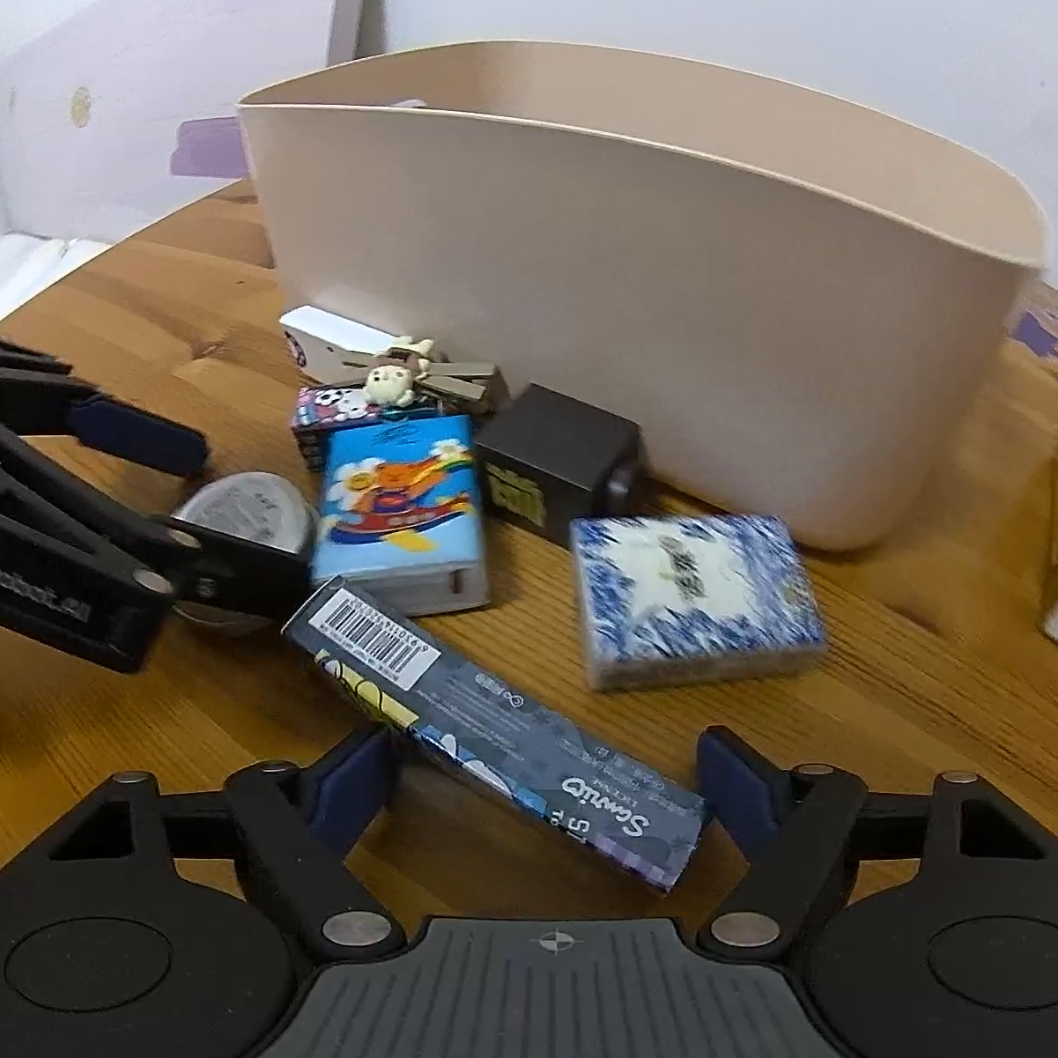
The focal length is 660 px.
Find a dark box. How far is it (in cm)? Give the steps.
Position in the image: (558, 460)
Opposite edges: (477, 436), (633, 498)
Size in the image = sqrt((633 - 477)^2 + (498 - 436)^2) = 168 px
Real size ≈ 4.9 cm
Depth = focal length * real size / size in the image = 660 * 4.9 / 168 = 19.3 cm
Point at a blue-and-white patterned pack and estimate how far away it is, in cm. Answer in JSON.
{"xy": [681, 599], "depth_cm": 16.8}
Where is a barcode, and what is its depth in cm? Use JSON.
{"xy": [352, 624], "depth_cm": 16.1}
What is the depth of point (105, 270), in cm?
35.2
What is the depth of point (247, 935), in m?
0.052
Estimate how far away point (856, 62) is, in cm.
38.5
